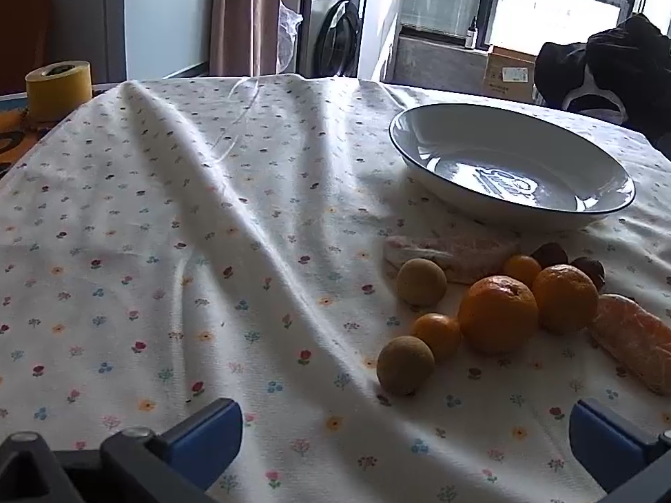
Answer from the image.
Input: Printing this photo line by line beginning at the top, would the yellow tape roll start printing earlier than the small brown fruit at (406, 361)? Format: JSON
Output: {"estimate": "yes"}
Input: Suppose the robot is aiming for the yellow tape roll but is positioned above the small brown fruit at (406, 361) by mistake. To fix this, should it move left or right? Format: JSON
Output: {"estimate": "left"}
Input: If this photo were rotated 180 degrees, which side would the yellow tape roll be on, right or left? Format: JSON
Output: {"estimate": "right"}
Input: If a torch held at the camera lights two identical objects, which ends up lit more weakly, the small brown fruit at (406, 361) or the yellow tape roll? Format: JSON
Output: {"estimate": "the yellow tape roll"}
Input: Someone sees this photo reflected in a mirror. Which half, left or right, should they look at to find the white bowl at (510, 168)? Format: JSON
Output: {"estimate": "left"}
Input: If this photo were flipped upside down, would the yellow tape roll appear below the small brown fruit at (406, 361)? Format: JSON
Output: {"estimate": "yes"}
